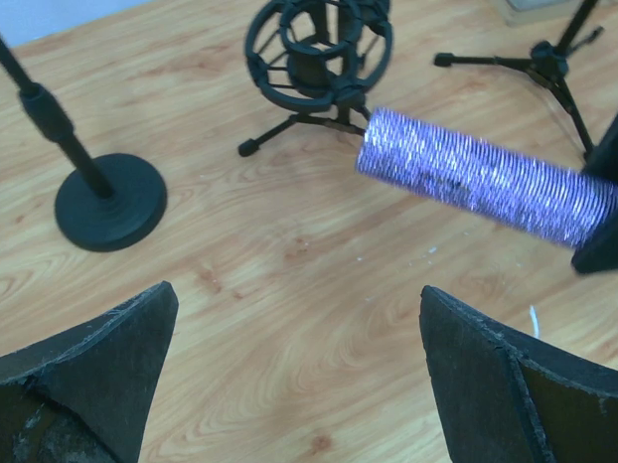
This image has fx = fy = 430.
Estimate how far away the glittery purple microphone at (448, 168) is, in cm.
22.2
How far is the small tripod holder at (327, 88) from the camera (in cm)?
27.5
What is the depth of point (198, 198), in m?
0.44
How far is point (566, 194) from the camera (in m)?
0.22
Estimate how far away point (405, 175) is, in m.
0.23
